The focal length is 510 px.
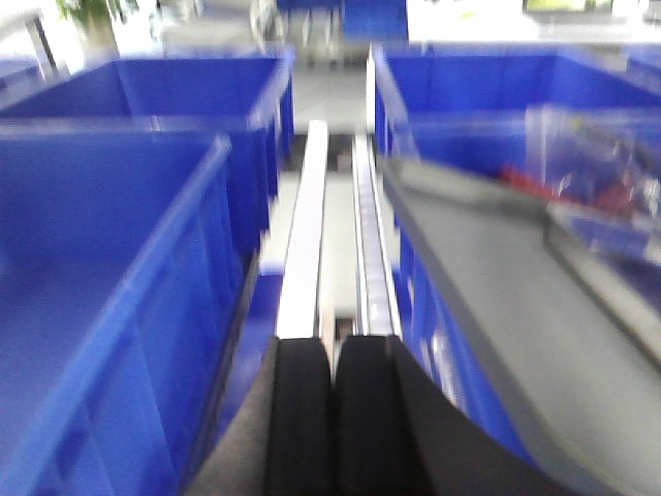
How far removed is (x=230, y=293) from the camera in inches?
19.94

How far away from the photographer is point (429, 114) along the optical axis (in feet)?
3.270

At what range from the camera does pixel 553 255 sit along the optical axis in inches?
13.49

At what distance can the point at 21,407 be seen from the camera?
408 mm

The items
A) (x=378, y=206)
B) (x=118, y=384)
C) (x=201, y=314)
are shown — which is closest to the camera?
(x=118, y=384)

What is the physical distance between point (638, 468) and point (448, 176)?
8.70 inches

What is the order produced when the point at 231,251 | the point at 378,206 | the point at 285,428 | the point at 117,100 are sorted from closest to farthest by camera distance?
the point at 285,428 → the point at 231,251 → the point at 378,206 → the point at 117,100

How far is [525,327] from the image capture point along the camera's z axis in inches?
11.04

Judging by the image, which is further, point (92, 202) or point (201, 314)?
point (92, 202)

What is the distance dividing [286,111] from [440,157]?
37.3 centimetres

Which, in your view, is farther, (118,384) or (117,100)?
(117,100)

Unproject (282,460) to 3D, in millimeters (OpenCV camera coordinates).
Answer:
(-8, 36, 79)

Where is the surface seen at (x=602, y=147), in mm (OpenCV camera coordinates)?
(253, -77, 480)

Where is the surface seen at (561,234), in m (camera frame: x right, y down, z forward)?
(0.156, 0.003, 0.350)

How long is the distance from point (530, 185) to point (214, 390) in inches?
13.93

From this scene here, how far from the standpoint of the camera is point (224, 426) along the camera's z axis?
17.77 inches

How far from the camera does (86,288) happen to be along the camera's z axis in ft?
1.782

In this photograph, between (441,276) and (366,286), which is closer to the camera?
(441,276)

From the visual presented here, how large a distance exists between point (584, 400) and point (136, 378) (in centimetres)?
23.5

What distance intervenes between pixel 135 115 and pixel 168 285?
711mm

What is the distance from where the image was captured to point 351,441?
8.4 cm

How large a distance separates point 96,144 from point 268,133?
7.73 inches

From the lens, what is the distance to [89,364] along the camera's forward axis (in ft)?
0.788
